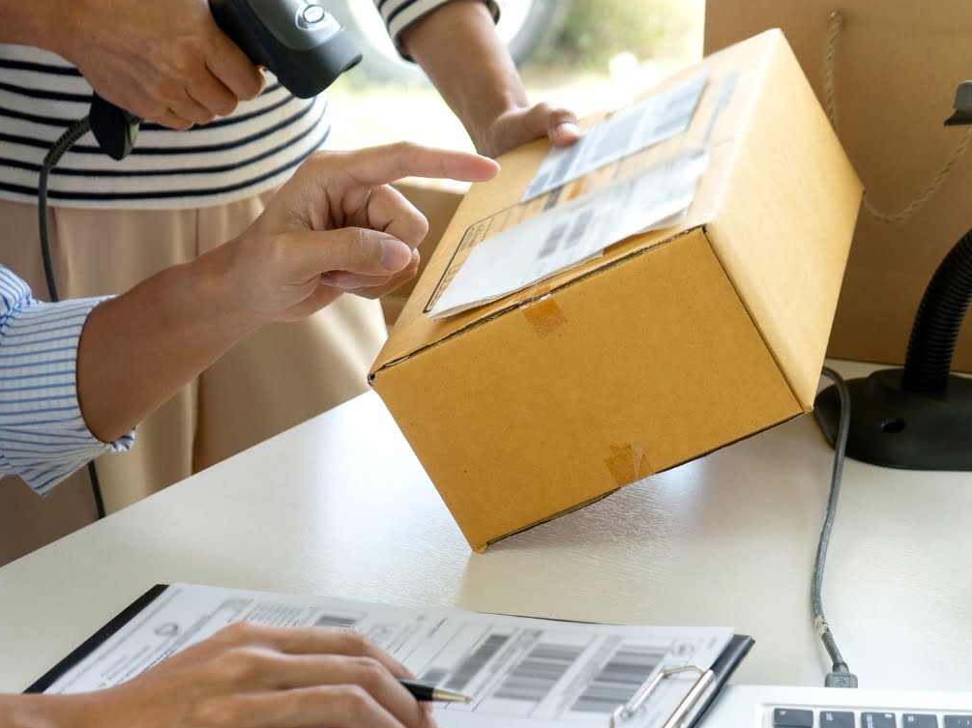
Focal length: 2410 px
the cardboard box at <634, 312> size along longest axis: 27.0 centimeters
